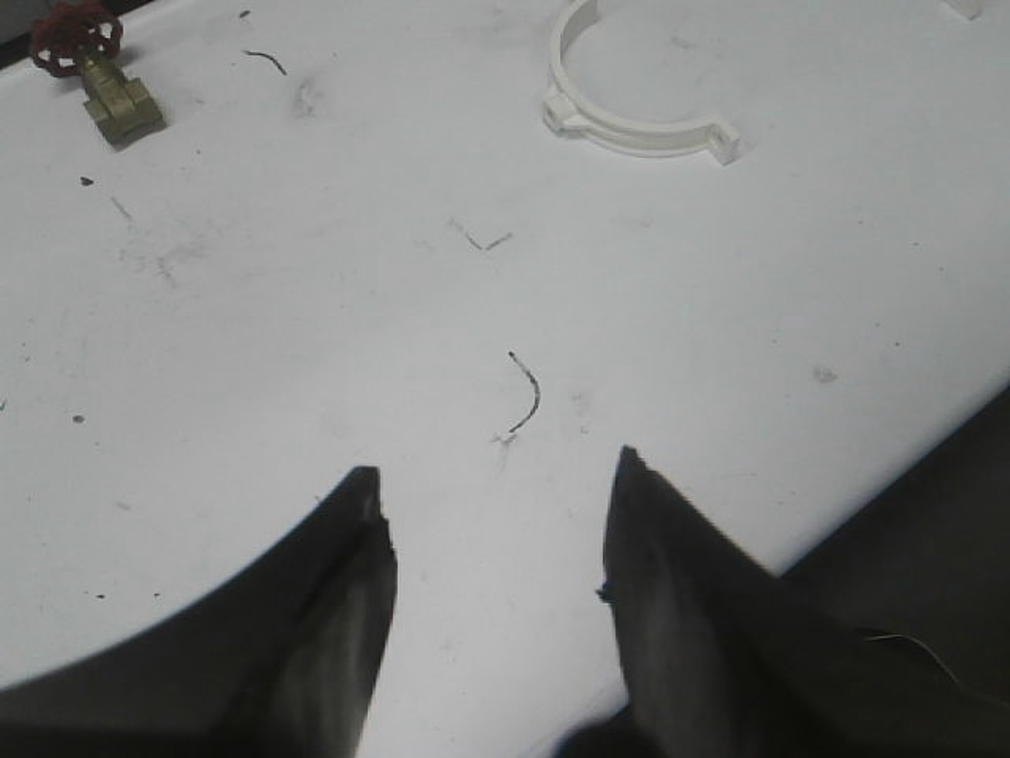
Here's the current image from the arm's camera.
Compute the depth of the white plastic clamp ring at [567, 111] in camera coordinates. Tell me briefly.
That's 430 mm.
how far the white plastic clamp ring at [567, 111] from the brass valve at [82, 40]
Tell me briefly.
Best guess: 277 mm.
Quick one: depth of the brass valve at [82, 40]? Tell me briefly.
Around 441 mm.
